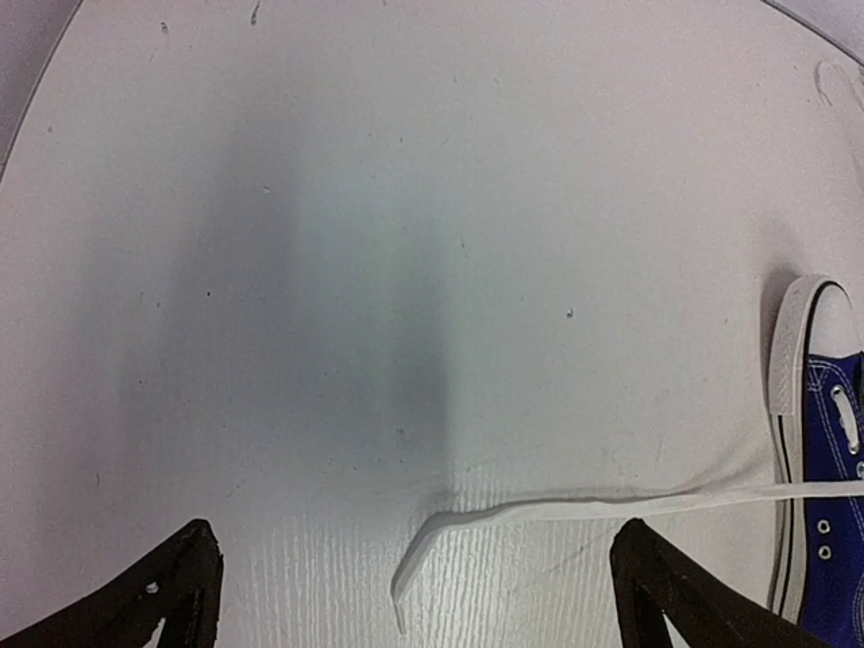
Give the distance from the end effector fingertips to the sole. ~250 millimetres
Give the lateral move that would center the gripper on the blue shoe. Right: 229 millimetres
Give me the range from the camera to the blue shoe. ~198 millimetres
